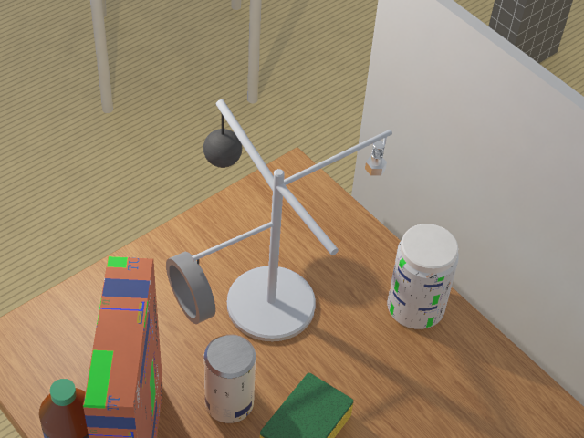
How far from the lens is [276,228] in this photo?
1491 mm

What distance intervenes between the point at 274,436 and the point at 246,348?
4.78 inches

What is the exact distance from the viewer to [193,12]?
10.500ft

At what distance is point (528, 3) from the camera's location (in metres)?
2.86

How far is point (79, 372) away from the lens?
1.55m

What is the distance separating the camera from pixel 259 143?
2.88 metres

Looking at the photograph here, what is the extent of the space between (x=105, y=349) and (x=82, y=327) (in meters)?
0.37

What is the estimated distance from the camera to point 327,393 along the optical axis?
150.1 cm

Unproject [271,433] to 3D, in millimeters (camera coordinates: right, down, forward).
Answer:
(-27, 278, 1459)

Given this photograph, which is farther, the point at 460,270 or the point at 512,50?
the point at 460,270

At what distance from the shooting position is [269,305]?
1.62 meters

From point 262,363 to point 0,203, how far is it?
4.399ft

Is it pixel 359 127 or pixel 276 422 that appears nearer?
pixel 276 422

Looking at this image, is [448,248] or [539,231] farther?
[539,231]

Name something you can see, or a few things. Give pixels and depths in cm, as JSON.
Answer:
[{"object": "bolt", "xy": [376, 160], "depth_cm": 151.5}, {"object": "box", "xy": [125, 355], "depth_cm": 123.5}]

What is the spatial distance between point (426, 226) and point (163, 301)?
1.294 feet

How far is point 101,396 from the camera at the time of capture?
120.1cm

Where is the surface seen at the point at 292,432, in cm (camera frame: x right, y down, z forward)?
(0.1, 27.7, 146.1)
